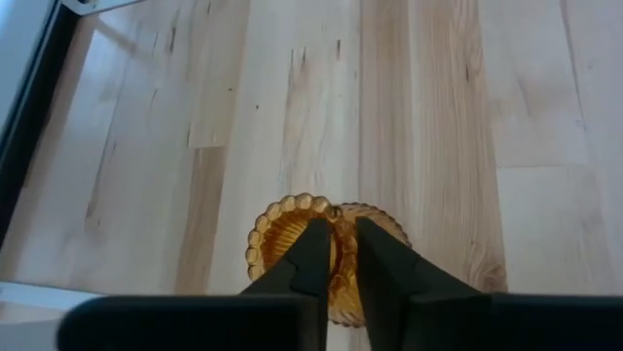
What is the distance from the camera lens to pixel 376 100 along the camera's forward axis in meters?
0.20

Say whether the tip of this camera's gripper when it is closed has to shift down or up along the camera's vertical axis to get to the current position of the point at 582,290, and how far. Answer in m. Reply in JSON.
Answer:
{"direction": "down", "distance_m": 0.031}

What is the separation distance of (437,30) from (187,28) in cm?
20.5

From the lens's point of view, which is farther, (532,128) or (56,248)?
(56,248)

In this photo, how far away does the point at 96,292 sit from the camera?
22.4 centimetres

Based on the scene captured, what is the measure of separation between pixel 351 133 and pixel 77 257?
0.23 metres

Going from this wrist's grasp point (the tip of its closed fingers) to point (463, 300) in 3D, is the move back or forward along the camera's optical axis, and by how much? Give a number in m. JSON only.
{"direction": "back", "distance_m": 0.069}

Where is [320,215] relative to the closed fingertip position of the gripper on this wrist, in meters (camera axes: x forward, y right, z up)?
(0.001, -0.008, 0.006)

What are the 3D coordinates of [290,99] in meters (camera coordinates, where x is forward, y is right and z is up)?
(0.219, -0.016, 0.055)

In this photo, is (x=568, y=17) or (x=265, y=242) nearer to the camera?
(x=265, y=242)

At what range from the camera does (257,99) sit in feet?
0.75

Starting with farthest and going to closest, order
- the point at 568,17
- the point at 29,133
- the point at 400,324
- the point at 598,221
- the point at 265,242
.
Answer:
the point at 29,133, the point at 568,17, the point at 598,221, the point at 265,242, the point at 400,324

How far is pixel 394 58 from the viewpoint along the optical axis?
0.20 metres

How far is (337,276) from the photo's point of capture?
0.332 feet

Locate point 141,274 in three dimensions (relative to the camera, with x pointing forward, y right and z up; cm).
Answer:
(21.7, -11.9, -6.6)

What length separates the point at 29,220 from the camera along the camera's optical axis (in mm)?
265

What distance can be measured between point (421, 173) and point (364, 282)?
0.11 metres

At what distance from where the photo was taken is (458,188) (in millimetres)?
171

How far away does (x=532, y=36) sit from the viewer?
180mm

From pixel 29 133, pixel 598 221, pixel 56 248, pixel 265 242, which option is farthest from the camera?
pixel 29 133

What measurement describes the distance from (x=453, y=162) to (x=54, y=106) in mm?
352

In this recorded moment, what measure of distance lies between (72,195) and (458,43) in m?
0.31

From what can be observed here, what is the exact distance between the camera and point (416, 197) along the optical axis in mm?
176

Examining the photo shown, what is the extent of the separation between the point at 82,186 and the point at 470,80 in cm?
29.9

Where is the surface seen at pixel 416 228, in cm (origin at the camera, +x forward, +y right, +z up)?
(17.2, 5.6, -2.7)

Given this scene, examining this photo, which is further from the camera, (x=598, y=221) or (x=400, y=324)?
(x=598, y=221)

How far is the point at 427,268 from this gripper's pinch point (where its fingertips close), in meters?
0.04
